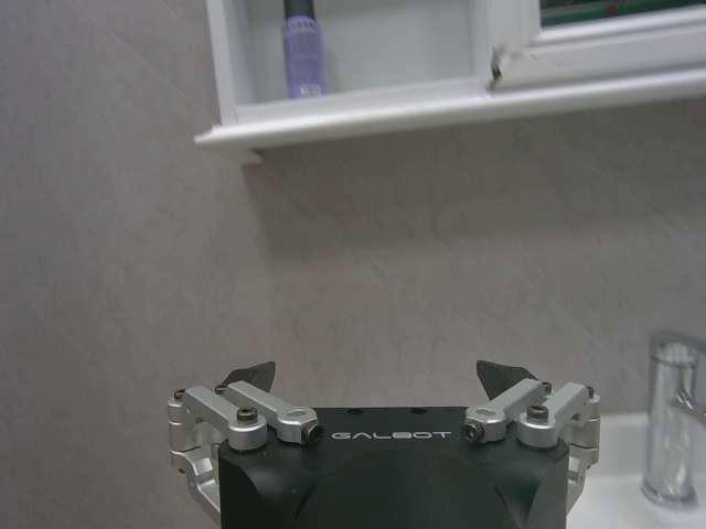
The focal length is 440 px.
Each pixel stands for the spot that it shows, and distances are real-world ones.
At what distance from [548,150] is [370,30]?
26.5cm

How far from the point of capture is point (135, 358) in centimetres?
58.1

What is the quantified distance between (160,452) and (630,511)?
0.582 metres

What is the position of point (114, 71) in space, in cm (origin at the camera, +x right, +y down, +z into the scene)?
(-30.9, -25.5, 55.1)

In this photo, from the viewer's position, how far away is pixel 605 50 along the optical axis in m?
0.408

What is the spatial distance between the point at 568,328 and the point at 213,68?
552 millimetres

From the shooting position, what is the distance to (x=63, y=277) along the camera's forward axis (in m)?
0.577

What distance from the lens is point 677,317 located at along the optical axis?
1.727ft

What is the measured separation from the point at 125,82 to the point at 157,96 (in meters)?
0.046

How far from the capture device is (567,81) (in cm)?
42.4

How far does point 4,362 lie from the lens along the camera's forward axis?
593 mm

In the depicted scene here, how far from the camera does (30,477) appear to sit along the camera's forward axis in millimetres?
608

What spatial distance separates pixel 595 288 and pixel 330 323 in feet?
1.082

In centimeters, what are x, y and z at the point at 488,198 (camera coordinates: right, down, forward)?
(16.1, -8.7, 52.8)

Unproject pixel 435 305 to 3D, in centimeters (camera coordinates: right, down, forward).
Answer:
(10.0, 4.5, 54.5)

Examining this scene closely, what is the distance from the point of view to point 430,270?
1.775ft

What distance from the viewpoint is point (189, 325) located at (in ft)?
1.872

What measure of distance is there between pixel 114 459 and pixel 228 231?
360mm
